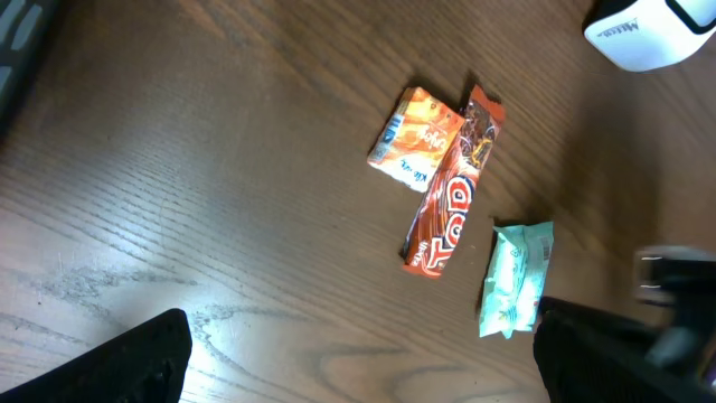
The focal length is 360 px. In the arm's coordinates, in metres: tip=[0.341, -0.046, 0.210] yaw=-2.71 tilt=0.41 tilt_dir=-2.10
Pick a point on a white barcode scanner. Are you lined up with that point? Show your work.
White barcode scanner: at (647, 33)
Where the gripper would land: (268, 187)
Gap right in the picture: about 0.317 m
Gap up in the picture: about 0.131 m
Picture right, in the arm's axes = (cos(yaw), sin(yaw)) = (cos(-2.71), sin(-2.71)) = (-0.908, -0.418)
Picture up, in the arm's axes = (-sin(yaw), cos(yaw)) = (0.418, -0.908)
Move = gap right * picture right + gap up * picture up = 0.317 * (-0.908, -0.418) + 0.131 * (0.418, -0.908) = (-0.233, -0.251) m
New position = tip + move = (0.341, -0.046) + (-0.233, -0.251) = (0.108, -0.297) m
Distance to move = sqrt((-0.233)^2 + (-0.251)^2) = 0.342 m
Lined up (within 0.02 m)? 0.342 >= 0.02, so no
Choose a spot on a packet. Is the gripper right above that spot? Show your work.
Packet: at (423, 124)
Where the gripper would land: (268, 187)
Gap right in the picture: about 0.121 m
Gap up in the picture: about 0.051 m
Picture right, in the arm's axes = (cos(yaw), sin(yaw)) = (cos(-2.71), sin(-2.71)) = (-0.908, -0.418)
Picture up, in the arm's axes = (-sin(yaw), cos(yaw)) = (0.418, -0.908)
Move = gap right * picture right + gap up * picture up = 0.121 * (-0.908, -0.418) + 0.051 * (0.418, -0.908) = (-0.089, -0.097) m
New position = tip + move = (0.341, -0.046) + (-0.089, -0.097) = (0.252, -0.143) m
Distance to move = sqrt((-0.089)^2 + (-0.097)^2) = 0.132 m
Lined up (within 0.02 m)? 0.132 >= 0.02, so no
